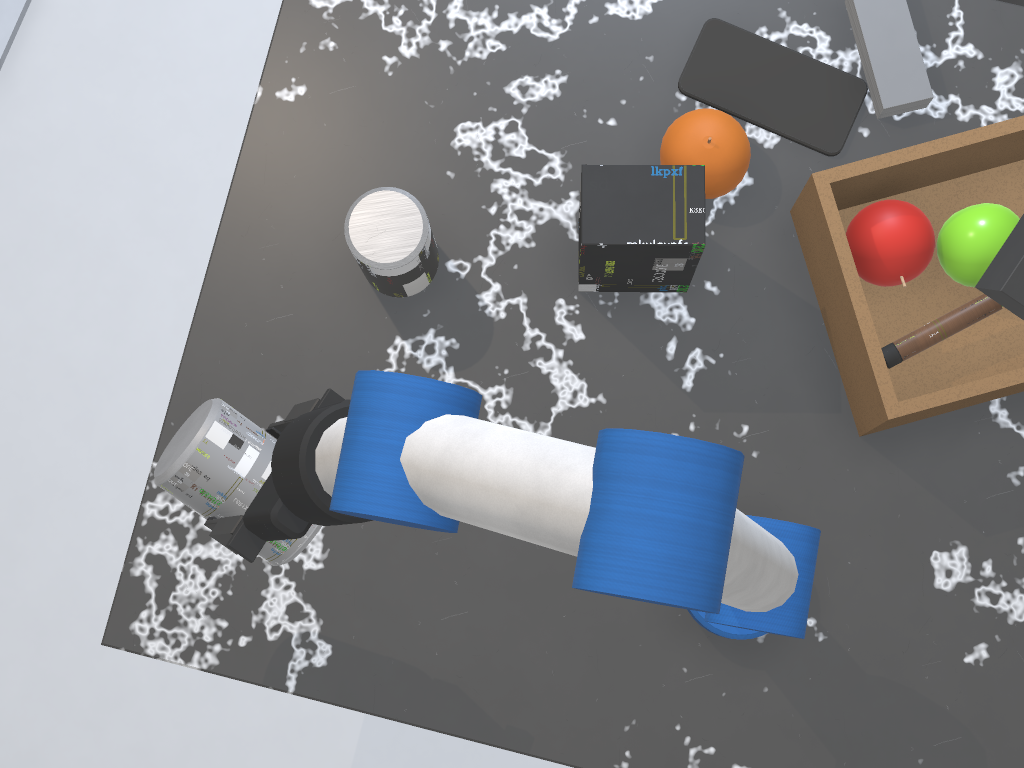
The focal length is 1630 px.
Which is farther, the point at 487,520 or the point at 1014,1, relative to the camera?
the point at 1014,1

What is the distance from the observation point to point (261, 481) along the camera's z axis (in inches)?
44.06

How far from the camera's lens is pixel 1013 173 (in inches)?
54.28

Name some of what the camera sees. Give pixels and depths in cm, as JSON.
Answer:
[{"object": "phone", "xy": [772, 87], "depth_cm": 139.0}, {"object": "can", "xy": [392, 241], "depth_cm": 126.3}]

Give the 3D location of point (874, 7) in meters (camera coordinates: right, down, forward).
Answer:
(0.307, -0.319, 1.376)

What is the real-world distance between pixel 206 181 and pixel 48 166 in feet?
0.702

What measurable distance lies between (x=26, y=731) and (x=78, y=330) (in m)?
0.520

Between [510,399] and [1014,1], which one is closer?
[510,399]

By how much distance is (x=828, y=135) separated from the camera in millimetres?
1383

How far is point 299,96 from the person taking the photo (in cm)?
140.9

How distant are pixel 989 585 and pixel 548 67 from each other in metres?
0.572

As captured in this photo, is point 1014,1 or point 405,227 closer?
point 405,227

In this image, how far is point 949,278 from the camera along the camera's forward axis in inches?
53.85

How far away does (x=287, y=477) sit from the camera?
97.3 centimetres

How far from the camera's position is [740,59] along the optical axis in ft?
4.574

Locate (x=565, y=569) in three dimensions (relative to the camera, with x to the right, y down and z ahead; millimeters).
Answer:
(44, 153, 1345)

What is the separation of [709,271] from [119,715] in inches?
42.92

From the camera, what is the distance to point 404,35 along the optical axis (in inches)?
55.67
